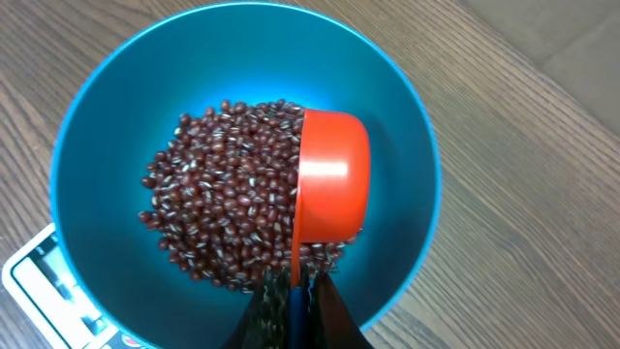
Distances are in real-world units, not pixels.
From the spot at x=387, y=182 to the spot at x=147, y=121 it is 139 mm.
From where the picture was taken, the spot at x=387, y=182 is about 179 mm away.
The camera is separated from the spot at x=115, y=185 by 158 mm.
